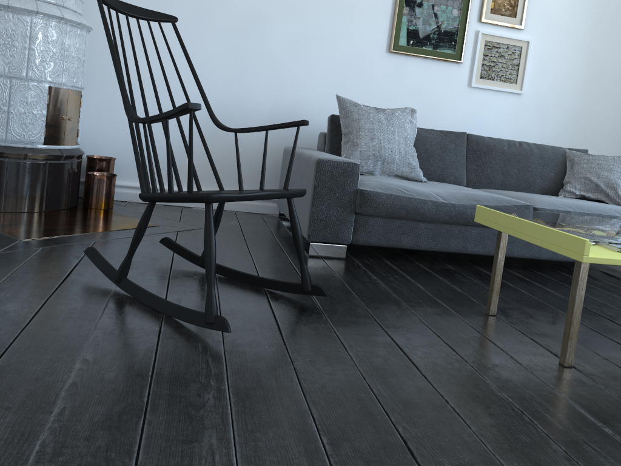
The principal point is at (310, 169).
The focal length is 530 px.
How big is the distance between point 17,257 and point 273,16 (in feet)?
7.34

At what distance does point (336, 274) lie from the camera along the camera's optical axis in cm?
232

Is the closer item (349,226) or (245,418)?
(245,418)

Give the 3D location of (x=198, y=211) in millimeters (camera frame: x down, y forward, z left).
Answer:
(271, 3440, 721)

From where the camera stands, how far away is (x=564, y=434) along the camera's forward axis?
1.20 metres

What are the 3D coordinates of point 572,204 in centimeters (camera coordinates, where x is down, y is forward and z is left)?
(19, 291, -142)

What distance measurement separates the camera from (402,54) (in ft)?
12.3

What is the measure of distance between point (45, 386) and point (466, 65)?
345cm

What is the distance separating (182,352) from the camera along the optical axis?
4.49 ft

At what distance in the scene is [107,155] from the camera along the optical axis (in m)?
3.43

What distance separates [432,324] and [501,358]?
10.7 inches

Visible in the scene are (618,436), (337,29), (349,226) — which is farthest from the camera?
(337,29)

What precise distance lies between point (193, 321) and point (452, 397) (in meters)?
0.73

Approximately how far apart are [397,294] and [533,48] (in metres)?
2.66

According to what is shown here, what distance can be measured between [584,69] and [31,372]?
4146 millimetres

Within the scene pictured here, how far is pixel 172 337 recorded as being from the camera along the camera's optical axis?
1.46m

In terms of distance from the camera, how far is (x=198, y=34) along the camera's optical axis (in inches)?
137

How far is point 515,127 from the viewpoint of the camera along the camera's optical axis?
13.1ft

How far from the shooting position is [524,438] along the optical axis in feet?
3.81

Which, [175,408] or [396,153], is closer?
[175,408]

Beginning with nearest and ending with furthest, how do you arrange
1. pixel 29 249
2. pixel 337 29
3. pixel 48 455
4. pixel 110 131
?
pixel 48 455 → pixel 29 249 → pixel 110 131 → pixel 337 29

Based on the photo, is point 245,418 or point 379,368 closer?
point 245,418

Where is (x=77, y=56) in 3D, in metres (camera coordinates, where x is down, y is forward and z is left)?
(-0.62, 2.93, 1.28)
